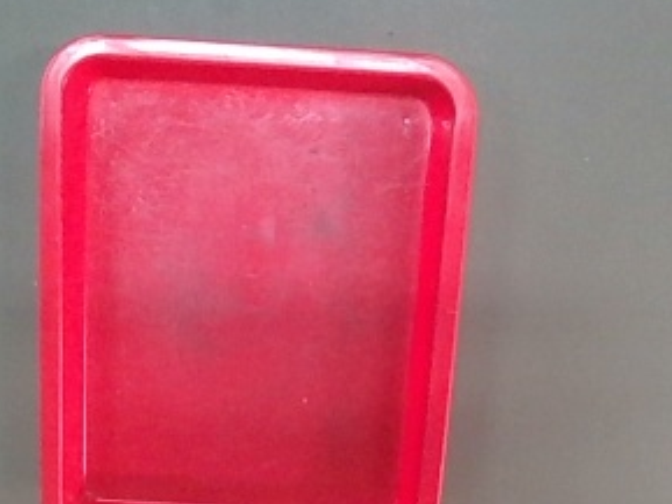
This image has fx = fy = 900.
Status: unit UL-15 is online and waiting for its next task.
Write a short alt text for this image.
An empty, scuffed red tray on a plain grey-green surface.
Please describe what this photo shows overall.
A red tray with rounded corners and a raised rim lies on a plain greenish-grey surface. The tray is empty, and its flat inside looks scuffed and worn. Its lower end is cut off by the edge of the photo.
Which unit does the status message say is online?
Unit UL-15
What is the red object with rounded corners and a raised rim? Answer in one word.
Tray
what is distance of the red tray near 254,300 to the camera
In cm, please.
Roughly 59.3 cm
